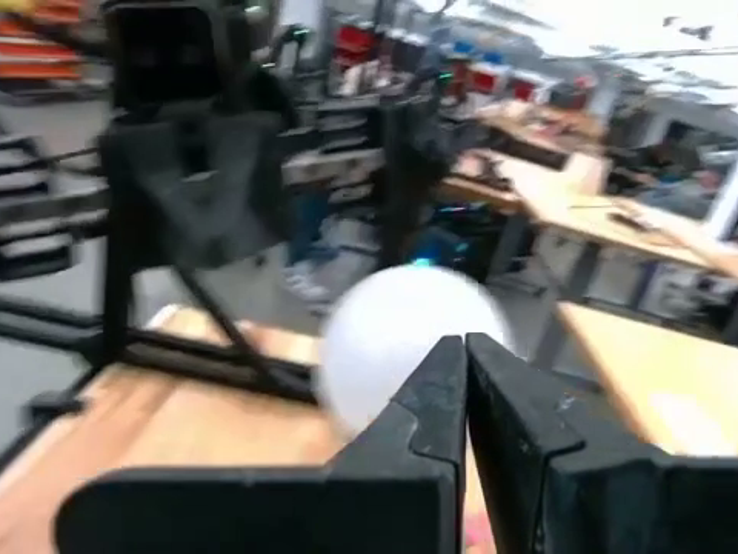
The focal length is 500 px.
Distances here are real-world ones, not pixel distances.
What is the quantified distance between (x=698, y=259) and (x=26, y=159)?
7.336ft

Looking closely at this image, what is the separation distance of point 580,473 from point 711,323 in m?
3.79

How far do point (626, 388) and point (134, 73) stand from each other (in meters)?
0.87

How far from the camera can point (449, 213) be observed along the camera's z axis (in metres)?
2.48

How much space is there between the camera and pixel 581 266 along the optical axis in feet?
6.41

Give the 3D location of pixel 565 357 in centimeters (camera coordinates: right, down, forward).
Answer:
(85.5, 35.0, 210.6)

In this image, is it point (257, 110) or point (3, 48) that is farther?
point (3, 48)

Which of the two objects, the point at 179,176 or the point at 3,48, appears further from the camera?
the point at 3,48

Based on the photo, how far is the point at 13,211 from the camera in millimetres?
209

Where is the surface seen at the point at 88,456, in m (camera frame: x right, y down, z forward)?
(-0.301, 0.193, 0.567)

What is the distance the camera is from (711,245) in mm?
2267

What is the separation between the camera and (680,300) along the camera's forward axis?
10.981 feet

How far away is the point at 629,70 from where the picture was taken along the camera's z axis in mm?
4173

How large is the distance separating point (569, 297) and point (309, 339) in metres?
1.51

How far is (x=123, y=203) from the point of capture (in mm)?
206

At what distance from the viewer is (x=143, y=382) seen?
2.259 feet

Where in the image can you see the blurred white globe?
(405, 354)

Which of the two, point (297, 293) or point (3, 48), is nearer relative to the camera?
point (297, 293)
